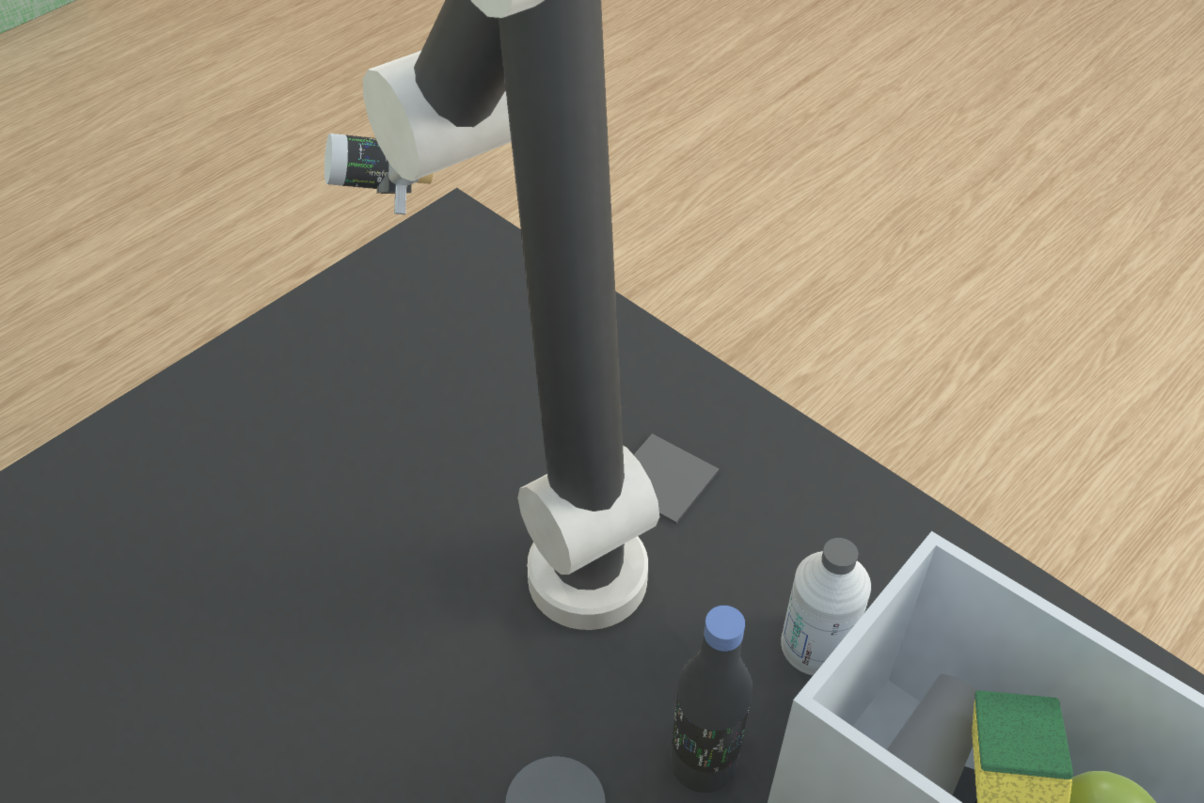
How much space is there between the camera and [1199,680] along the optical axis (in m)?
1.218

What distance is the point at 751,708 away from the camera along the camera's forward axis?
1.192 m

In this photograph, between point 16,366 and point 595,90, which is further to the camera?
point 16,366

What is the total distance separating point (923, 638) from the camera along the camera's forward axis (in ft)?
3.723

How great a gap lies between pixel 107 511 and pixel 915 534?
82.8 centimetres

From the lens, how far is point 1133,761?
41.06 inches

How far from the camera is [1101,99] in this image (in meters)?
2.914

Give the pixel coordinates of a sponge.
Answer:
(1020, 749)

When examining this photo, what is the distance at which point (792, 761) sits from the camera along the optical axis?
1011 mm

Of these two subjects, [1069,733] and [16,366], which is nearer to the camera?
[1069,733]

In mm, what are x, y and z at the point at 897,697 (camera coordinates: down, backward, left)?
(273, -1198, -273)

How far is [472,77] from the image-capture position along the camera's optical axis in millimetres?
922

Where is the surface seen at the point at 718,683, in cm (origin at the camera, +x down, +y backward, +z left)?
(22.1, -101.7, -9.1)

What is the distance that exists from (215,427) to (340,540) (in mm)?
214

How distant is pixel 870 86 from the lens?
293.5 centimetres

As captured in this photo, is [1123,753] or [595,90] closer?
[595,90]

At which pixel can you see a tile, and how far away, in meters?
(673, 476), 1.365 meters

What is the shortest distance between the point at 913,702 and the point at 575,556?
1.132ft

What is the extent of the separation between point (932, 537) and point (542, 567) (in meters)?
0.385
